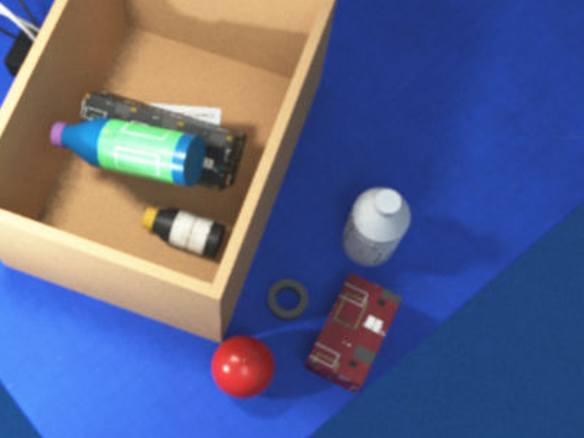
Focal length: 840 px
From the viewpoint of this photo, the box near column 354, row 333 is 101 centimeters away.
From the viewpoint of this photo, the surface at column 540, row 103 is 121 centimeters away.
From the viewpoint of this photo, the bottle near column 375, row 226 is 100 centimeters away.
